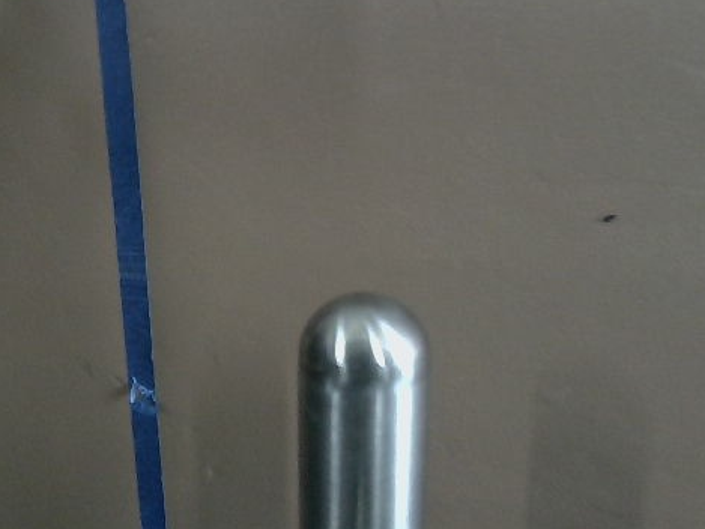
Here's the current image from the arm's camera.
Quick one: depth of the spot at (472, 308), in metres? 0.193
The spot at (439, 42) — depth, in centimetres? 17.7
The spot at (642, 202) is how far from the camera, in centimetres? 17.8
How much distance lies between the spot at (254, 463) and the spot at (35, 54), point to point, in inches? 5.6
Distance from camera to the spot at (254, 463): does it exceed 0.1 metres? yes
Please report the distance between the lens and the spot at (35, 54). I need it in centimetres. 20.0
